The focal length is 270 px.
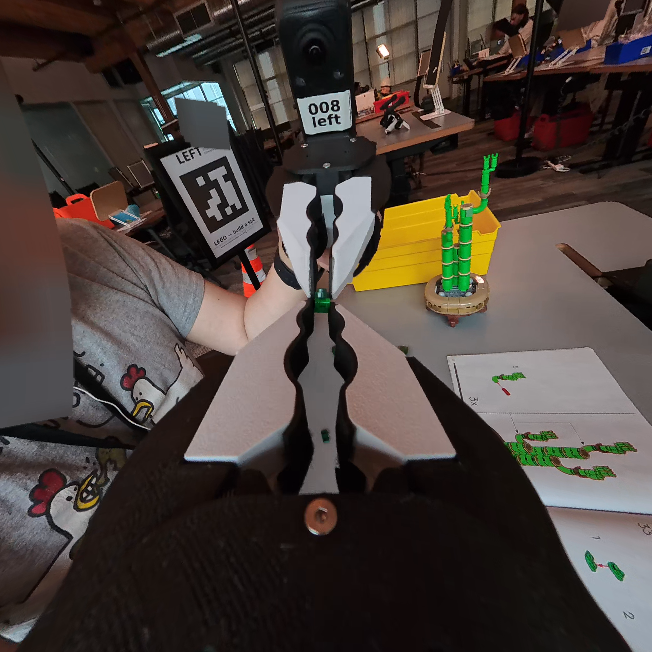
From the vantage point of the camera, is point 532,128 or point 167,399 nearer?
point 167,399

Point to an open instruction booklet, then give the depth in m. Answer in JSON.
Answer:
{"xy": [564, 405], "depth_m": 0.319}

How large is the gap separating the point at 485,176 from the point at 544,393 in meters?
0.274

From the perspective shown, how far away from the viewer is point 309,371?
470 mm

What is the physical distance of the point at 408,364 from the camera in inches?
3.61

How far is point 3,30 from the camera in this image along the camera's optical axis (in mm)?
4025

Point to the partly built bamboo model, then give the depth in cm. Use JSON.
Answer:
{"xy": [458, 254], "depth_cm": 40.9}

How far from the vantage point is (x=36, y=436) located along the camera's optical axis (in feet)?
0.802

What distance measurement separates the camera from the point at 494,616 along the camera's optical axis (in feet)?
0.129

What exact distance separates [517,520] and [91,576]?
0.077m

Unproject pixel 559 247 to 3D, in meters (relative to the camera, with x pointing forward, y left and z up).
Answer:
(0.547, -0.466, 0.157)

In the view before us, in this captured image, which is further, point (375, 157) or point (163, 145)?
point (163, 145)

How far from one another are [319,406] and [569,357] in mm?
347

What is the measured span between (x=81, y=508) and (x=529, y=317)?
2.013ft

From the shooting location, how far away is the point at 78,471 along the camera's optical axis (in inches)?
10.61

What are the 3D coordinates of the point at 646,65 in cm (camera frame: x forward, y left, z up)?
(158.3, -185.4, 150.8)

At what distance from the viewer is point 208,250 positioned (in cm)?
77.2

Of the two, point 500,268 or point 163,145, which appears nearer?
point 500,268

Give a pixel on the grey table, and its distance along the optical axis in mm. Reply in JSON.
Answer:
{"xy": [550, 300], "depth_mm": 450}

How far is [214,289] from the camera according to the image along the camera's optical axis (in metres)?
0.442

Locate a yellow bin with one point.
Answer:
[416, 240]
